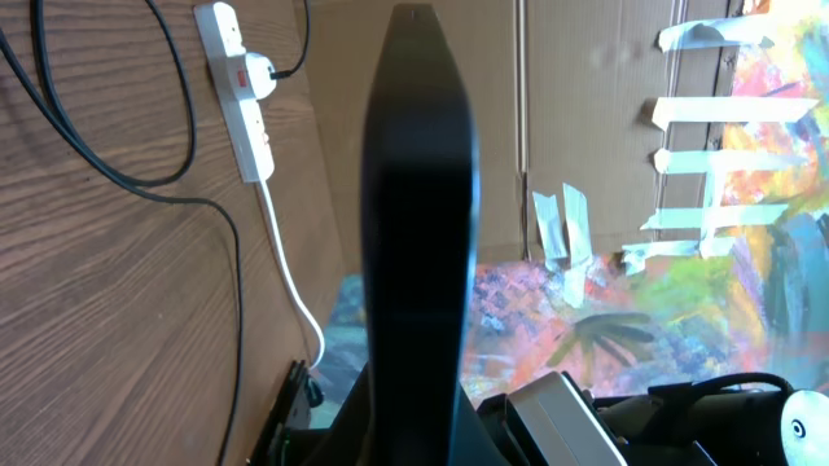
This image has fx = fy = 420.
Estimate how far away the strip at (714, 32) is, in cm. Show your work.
Physical size ≈ 20.9 cm
Edge pixels: (659, 35), (768, 30)
Apparent size = √((768 - 659)² + (35 - 30)²) = 109 px
Distance from the camera = focal length · physical size / apparent size = 420 · 20.9 / 109 = 80.5 cm
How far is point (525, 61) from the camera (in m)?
0.851
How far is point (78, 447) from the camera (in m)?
0.271
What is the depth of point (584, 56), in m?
0.844
